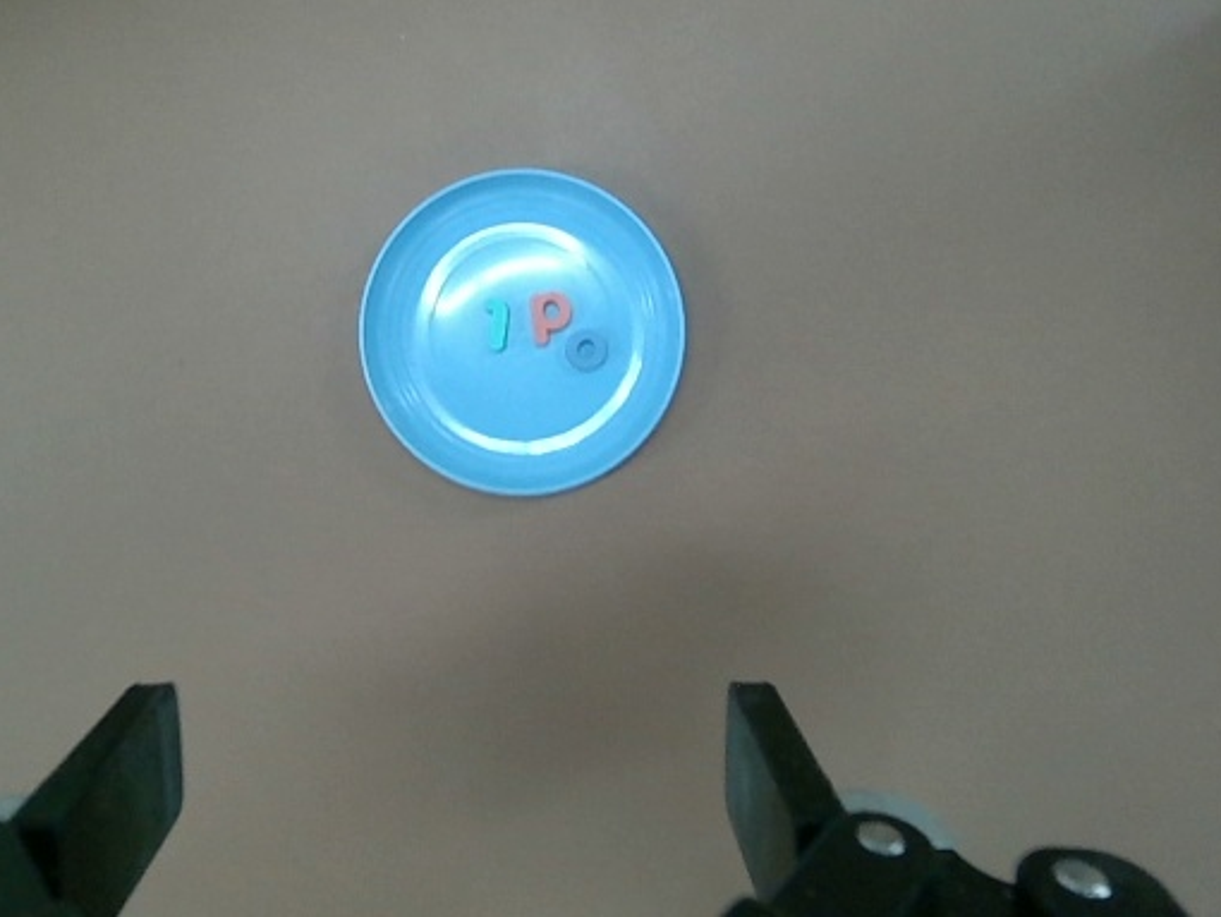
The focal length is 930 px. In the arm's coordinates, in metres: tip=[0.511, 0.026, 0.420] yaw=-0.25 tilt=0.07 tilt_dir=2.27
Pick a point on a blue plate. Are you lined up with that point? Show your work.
Blue plate: at (520, 317)
Spot straight below the gripper: (537, 419)
Gap right in the picture ≈ -0.009 m
Gap up in the picture ≈ 0.065 m
Picture right, in the arm's axes = (cos(yaw), sin(yaw)) = (cos(-0.25), sin(-0.25)) = (0.969, -0.247)
Picture up, in the arm's axes = (-sin(yaw), cos(yaw)) = (0.247, 0.969)
Move = gap right * picture right + gap up * picture up = -0.009 * (0.969, -0.247) + 0.065 * (0.247, 0.969) = (0.007, 0.065) m
Goal = tip + move = (0.511, 0.026) + (0.007, 0.065) = (0.518, 0.091) m
Length of the move = sqrt(0.007^2 + 0.065^2) = 0.065 m
Lined up (within 0.02 m)? 0.065 >= 0.02, so no
